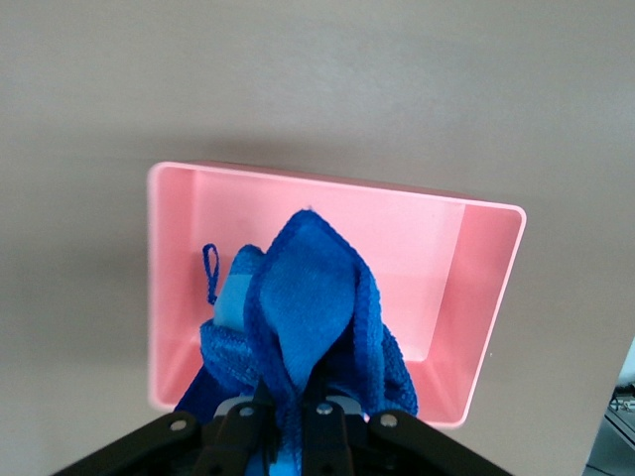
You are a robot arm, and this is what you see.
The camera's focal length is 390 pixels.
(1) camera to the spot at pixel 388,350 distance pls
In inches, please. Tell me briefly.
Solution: Roughly 6.4 inches.
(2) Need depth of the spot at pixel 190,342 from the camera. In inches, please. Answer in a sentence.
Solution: Its depth is about 18.0 inches.
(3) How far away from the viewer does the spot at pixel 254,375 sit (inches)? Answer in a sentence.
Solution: It's roughly 6.0 inches from the lens.
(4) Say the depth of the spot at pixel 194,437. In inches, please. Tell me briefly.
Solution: Around 4.2 inches.
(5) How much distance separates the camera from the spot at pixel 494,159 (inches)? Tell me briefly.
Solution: Somewhere near 16.5 inches.
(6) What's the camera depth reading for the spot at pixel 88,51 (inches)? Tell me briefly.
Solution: Looks like 14.4 inches.
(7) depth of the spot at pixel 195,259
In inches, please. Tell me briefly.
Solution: Roughly 17.2 inches.
